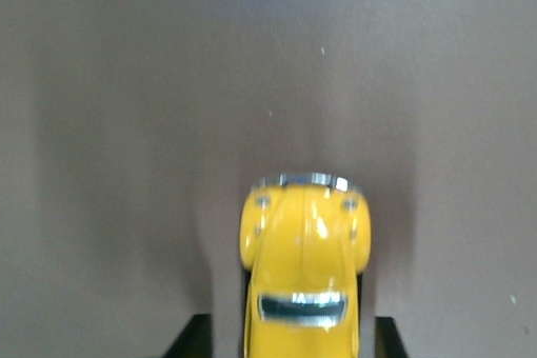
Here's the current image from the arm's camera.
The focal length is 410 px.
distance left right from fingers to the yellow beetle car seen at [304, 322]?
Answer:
right by 5 mm
